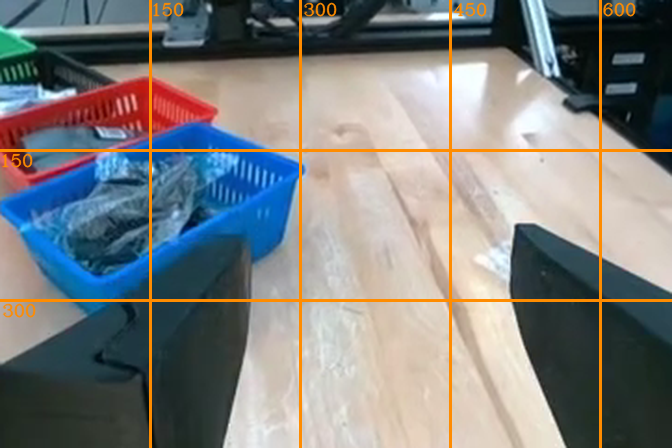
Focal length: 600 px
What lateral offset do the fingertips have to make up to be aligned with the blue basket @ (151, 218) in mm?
Left: 107 mm.

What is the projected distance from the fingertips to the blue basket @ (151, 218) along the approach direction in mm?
205 mm.

